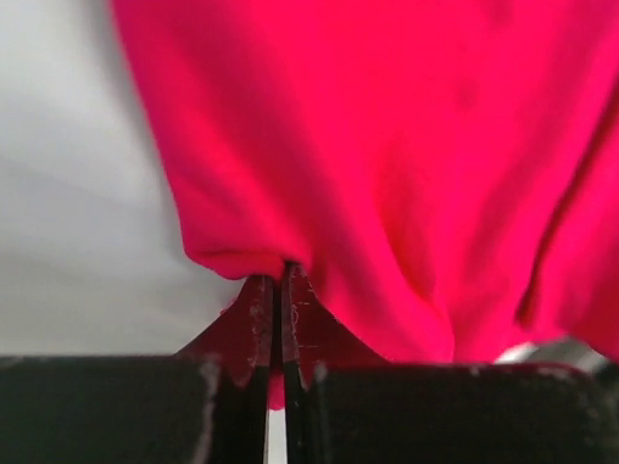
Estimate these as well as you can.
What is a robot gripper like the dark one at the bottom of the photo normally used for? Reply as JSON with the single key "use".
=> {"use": "grasping and holding objects"}
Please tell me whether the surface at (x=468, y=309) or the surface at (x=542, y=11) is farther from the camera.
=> the surface at (x=468, y=309)
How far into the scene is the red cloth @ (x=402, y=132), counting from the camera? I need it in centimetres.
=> around 13.0 cm
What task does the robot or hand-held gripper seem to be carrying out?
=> It seems to be gripping a piece of cloth, perhaps to move or fold it.
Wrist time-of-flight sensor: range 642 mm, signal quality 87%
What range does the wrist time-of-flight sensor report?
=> 642 mm
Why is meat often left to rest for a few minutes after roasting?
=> Resting helps the meat hold on to its juices when it is carved.
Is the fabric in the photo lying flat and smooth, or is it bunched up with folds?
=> It is bunched up, with loose folds and creases.
